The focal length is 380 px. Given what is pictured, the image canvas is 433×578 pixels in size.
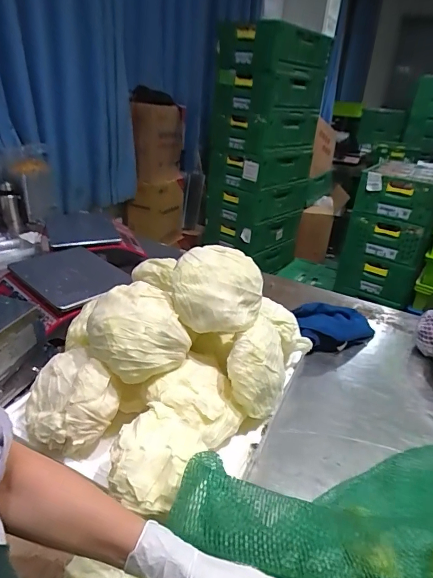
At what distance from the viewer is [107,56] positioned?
1.82m

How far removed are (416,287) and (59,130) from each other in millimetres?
1847

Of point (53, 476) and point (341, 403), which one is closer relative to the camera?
point (53, 476)

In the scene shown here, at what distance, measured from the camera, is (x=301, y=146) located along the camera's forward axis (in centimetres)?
226.2

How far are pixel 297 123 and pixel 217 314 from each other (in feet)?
6.26

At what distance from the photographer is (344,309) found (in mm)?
1061

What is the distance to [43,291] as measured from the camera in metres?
0.89

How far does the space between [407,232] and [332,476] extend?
5.143ft

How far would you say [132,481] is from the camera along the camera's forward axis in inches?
19.32

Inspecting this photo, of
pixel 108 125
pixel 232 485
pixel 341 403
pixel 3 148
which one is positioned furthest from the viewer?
pixel 108 125

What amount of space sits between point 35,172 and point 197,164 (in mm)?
1172

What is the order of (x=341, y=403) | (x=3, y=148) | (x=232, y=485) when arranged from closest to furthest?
(x=232, y=485), (x=341, y=403), (x=3, y=148)

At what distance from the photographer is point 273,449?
2.231 ft

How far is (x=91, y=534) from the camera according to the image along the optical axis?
1.250 ft

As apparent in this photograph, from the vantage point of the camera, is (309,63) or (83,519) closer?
(83,519)

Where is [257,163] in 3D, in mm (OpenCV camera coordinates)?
(212, -656, 1988)

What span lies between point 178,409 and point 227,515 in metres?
0.21

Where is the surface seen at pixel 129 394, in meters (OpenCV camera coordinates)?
(-0.150, 0.182, 0.657)

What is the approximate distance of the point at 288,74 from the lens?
190.5 centimetres

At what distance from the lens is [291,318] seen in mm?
803

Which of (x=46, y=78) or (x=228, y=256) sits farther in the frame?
(x=46, y=78)

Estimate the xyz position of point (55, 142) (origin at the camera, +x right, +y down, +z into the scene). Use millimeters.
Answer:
(-736, -671, 1742)

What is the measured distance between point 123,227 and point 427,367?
1.07 metres
